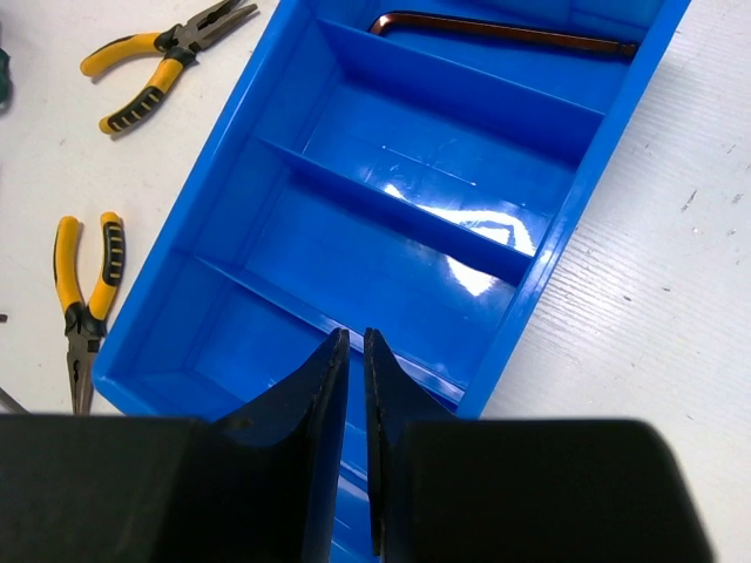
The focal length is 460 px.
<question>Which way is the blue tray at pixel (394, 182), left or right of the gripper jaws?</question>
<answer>right</answer>
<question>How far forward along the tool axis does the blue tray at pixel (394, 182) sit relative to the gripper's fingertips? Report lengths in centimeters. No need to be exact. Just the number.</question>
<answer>17</answer>
